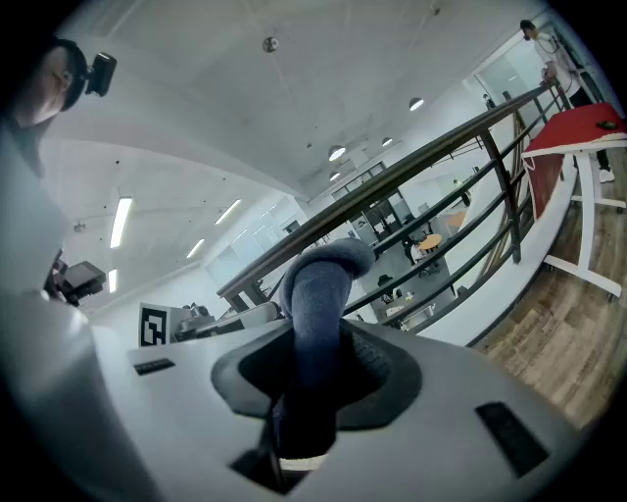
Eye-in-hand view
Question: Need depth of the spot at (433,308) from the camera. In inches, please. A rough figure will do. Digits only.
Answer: 136

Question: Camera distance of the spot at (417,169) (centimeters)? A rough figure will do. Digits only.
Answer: 50

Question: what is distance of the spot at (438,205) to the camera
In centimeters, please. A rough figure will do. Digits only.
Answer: 54

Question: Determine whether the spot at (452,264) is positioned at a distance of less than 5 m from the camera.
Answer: Yes.

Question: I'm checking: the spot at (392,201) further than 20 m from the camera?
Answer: No.

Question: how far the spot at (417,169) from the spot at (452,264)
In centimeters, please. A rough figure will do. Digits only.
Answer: 275

